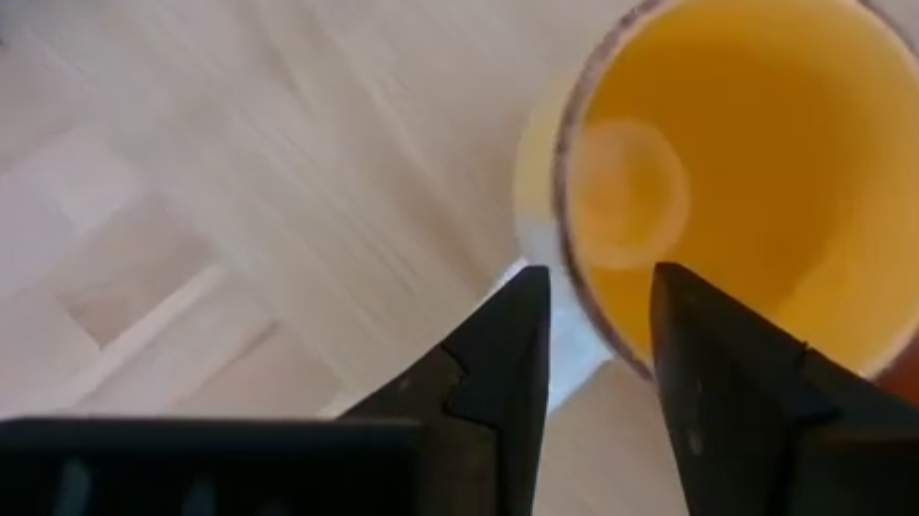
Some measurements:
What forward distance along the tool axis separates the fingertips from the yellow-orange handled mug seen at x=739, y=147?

approximately 66 millimeters

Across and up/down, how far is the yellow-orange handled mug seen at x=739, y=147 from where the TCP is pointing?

right: 41 millimeters and up: 6 millimeters

